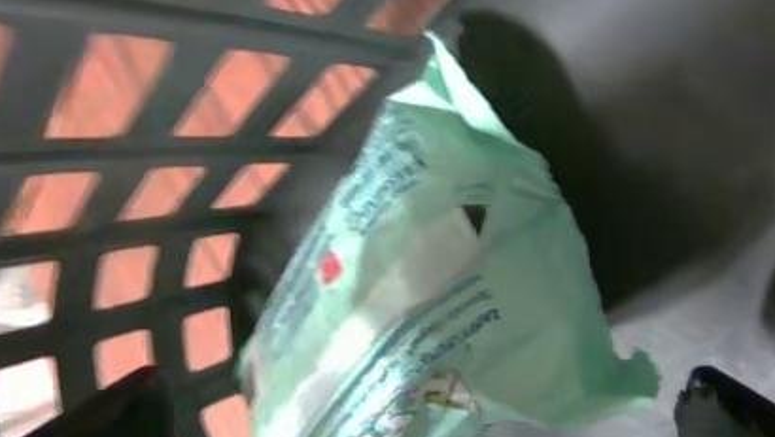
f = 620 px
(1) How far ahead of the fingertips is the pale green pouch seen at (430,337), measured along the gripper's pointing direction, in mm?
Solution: 7
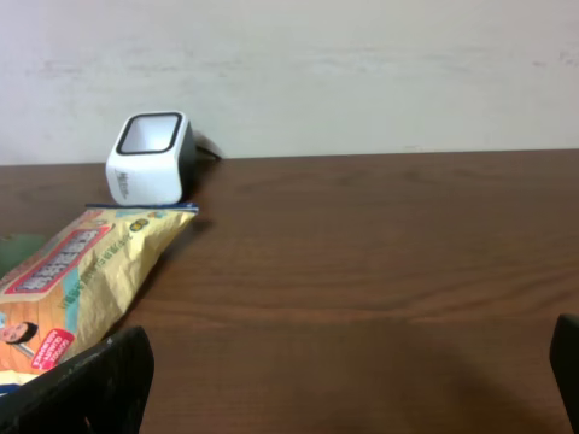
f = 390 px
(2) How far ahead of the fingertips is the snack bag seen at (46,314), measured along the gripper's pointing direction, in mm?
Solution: 151
